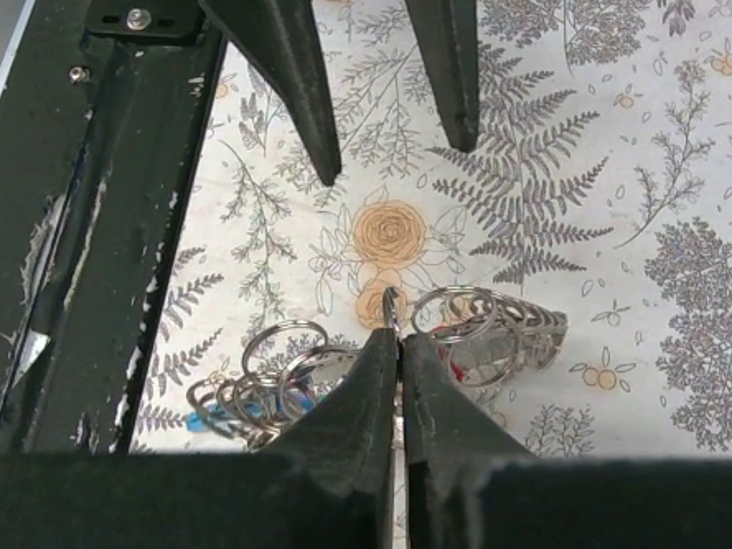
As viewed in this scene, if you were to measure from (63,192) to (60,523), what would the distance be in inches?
14.69

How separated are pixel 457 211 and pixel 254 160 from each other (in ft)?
0.387

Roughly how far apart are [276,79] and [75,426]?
244 millimetres

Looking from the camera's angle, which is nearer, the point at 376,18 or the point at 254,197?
the point at 254,197

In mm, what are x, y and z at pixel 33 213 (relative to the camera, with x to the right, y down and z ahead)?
(-183, -34, 365)

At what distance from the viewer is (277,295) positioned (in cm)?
34.0

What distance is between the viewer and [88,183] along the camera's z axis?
1.215 ft

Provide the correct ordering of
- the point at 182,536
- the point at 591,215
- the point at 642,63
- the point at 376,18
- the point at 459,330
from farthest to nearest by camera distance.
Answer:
the point at 376,18 > the point at 642,63 > the point at 591,215 > the point at 459,330 > the point at 182,536

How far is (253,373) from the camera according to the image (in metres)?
0.327

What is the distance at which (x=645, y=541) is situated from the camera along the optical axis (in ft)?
0.101

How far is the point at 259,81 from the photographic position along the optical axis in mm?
385

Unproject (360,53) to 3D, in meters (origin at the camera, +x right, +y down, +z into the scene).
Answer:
(-0.003, -0.133, 0.387)

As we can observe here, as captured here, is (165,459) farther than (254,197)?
No

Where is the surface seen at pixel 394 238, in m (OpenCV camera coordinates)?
(0.016, -0.019, 0.345)

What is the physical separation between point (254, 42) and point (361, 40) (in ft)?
0.806

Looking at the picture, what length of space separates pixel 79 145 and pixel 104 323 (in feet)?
0.358

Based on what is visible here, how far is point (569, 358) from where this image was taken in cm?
31.6

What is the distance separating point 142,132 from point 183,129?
0.024m

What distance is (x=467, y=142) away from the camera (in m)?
0.136

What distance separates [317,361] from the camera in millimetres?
322

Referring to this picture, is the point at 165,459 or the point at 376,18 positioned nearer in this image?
the point at 165,459

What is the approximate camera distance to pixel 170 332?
33.9 cm

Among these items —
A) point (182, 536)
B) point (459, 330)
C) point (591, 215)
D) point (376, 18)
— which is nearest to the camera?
point (182, 536)
